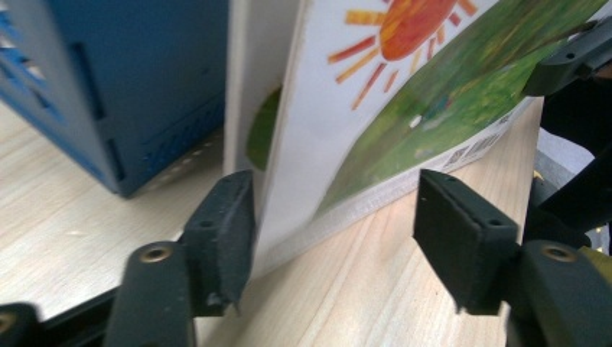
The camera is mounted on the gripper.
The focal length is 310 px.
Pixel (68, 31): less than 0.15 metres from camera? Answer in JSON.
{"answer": true}

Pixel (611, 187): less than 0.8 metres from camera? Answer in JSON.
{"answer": true}

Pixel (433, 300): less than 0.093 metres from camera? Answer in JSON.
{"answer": false}

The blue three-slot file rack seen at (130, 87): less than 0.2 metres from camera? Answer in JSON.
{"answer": true}

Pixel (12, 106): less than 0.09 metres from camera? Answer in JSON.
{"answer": false}

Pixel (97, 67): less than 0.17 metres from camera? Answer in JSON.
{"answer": true}

